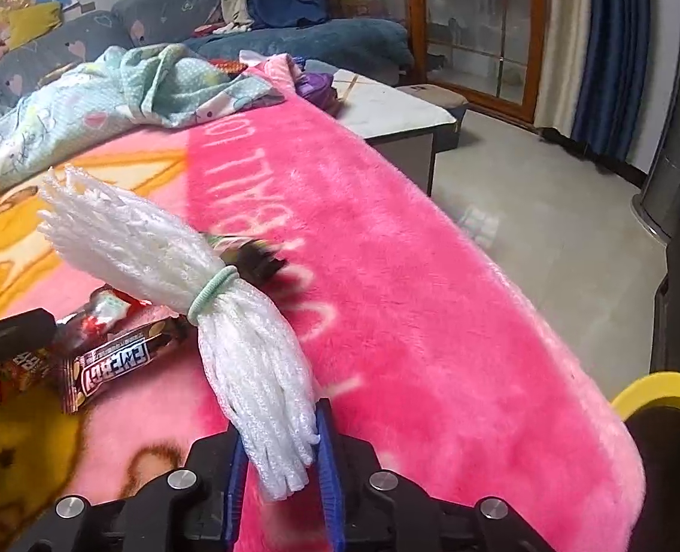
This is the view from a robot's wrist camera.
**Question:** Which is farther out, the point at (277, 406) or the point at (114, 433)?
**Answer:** the point at (114, 433)

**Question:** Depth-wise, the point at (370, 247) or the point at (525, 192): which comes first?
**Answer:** the point at (370, 247)

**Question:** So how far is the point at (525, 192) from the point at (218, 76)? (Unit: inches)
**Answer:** 50.7 inches

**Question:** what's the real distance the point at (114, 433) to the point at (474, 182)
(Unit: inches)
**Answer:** 57.1 inches

